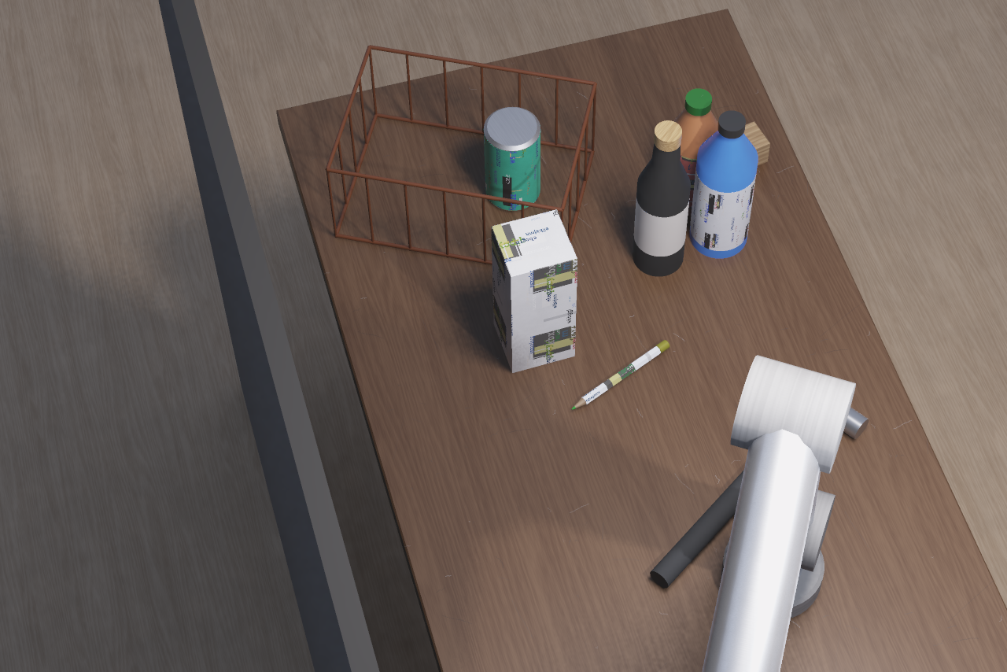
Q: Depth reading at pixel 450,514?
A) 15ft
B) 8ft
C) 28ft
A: B
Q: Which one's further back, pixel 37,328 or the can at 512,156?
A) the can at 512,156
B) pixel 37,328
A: B
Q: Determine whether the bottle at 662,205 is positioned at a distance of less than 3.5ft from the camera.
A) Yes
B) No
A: B
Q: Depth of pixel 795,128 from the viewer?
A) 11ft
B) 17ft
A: A
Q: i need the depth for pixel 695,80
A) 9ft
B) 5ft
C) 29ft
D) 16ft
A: A
